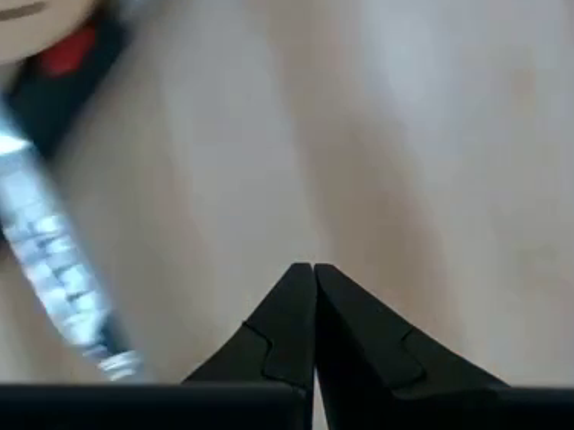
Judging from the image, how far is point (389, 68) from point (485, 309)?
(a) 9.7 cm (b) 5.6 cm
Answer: a
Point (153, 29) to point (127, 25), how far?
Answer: 1.0 cm
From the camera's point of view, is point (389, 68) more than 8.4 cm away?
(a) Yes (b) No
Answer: a
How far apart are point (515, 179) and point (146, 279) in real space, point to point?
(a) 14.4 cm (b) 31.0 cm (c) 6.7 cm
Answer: a
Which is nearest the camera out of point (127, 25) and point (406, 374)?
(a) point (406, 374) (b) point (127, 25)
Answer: a
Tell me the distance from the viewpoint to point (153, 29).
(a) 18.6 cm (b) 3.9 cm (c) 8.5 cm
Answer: a
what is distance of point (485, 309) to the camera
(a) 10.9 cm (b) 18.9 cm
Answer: b
